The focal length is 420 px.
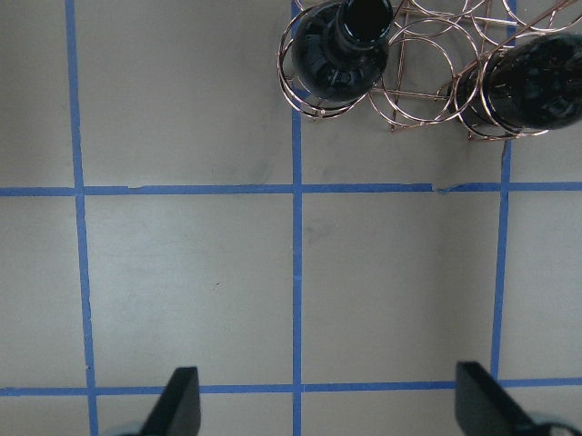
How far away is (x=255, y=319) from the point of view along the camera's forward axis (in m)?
0.49

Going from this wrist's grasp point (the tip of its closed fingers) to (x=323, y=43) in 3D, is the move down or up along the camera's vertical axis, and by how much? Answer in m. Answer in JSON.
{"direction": "up", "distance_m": 0.175}

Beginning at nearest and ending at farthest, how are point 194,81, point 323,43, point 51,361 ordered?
point 323,43 → point 194,81 → point 51,361

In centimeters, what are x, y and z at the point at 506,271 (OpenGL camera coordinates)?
(25.1, -6.2, -49.6)

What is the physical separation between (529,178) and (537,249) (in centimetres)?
8.4

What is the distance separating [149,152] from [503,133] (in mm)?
392

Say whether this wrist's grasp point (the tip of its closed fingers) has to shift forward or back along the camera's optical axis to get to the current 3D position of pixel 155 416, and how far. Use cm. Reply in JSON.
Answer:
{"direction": "back", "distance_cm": 4.8}

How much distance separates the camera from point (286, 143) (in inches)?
18.66

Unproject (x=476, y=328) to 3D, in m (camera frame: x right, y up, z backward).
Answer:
(0.219, -0.131, -0.503)

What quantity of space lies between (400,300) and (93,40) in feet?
1.48

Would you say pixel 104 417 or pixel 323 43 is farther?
pixel 104 417

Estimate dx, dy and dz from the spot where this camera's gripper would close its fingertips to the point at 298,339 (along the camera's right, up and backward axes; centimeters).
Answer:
(-0.5, -8.6, -33.9)

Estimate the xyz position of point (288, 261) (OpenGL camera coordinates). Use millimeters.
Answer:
(-5, -50, -489)

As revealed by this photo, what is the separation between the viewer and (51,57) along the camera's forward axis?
0.46 meters

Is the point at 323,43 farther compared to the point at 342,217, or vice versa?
the point at 342,217

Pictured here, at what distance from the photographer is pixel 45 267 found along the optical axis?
0.48 m

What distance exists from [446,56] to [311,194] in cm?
20.0

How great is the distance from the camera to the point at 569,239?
49.4 centimetres

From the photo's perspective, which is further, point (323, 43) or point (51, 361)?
point (51, 361)

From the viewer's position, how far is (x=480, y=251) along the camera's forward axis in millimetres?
493

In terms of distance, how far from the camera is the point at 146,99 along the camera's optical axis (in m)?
0.47

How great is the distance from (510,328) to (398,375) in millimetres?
145

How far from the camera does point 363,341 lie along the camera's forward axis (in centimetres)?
50.1

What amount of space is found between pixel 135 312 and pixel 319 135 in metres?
0.29

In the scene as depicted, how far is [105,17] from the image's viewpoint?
0.46 metres

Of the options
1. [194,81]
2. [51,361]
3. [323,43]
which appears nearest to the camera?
[323,43]

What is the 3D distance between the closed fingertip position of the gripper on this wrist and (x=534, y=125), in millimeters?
273
